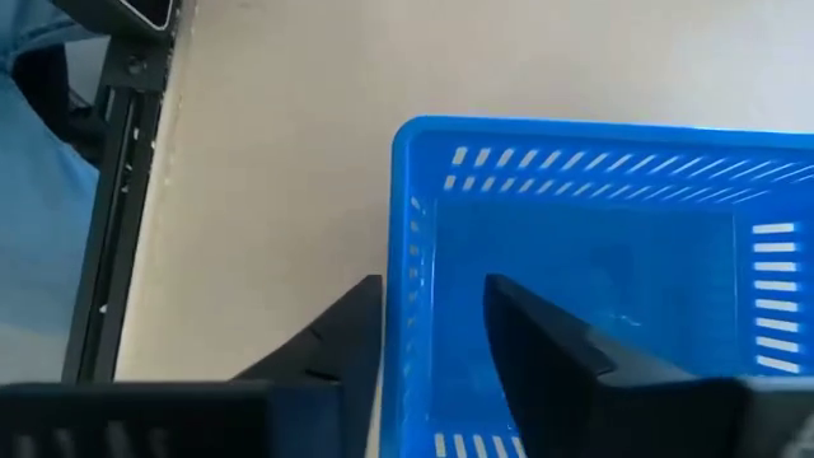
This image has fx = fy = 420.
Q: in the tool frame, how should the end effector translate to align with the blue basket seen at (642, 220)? 81 millimetres to the right and 3 millimetres up
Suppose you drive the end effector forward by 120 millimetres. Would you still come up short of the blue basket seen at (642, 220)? nope
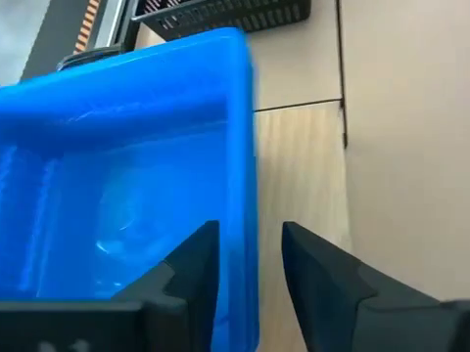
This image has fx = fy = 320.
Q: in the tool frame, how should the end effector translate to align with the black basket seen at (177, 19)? 55 millimetres to the left and 97 millimetres up
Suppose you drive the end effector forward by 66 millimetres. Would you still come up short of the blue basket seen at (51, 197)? yep
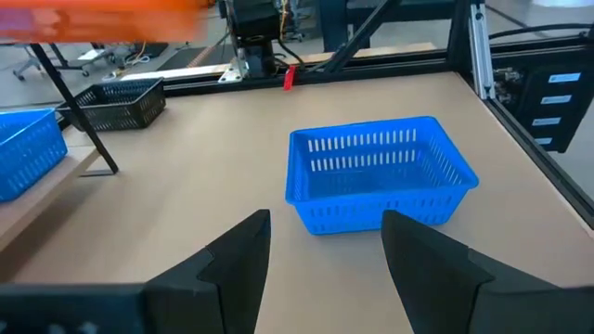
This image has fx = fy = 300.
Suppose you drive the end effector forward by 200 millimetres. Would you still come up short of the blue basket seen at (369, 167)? yep
